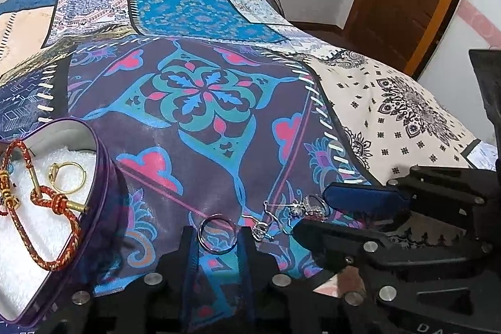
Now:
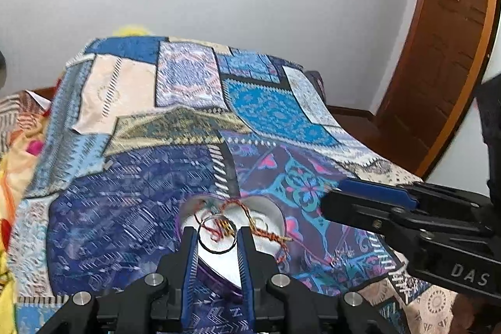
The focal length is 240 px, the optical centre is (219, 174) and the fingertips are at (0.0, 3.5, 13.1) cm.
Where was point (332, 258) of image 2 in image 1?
[257, 220]
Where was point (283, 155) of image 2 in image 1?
[162, 49]
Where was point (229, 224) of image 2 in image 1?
[7, 185]
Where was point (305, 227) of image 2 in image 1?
[187, 165]
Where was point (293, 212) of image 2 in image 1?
[161, 138]
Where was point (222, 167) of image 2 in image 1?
[49, 91]
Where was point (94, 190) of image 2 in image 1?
out of view
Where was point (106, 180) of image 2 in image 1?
out of view
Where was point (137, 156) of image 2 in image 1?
out of view
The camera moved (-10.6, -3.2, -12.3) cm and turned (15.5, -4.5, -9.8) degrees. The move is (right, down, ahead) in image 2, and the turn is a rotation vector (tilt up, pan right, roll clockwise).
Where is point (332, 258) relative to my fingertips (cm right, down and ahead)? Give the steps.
Same point in image 1: (257, 220)
Lens distortion: too large to triangulate
Estimated depth ≈ 24.2 cm
Right of the camera ≈ 13.1 cm
Down from the camera ≈ 9.6 cm
From the fingertips = (right, down, depth) − fingertips = (13.1, 9.6, 24.2) − (0.0, 3.5, 13.1) = (13.1, 6.1, 11.1) cm
Is that point where the fingertips would close? no
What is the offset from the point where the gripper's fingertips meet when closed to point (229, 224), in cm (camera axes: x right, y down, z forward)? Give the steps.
Same point in image 1: (7, 185)
Lens distortion: too large to triangulate
Estimated depth ≈ 21.5 cm
Right of the camera = (x − centre x) × depth ÷ focal length = (229 − 219) × 21.5 ÷ 240 = 0.9 cm
Down from the camera = (y − centre y) × depth ÷ focal length = (224 − 174) × 21.5 ÷ 240 = 4.5 cm
From the fingertips = (right, down, depth) − fingertips = (0.9, 4.5, 21.5) − (0.0, 3.5, 13.1) = (0.9, 1.0, 8.4) cm
Is that point where the fingertips would close? no
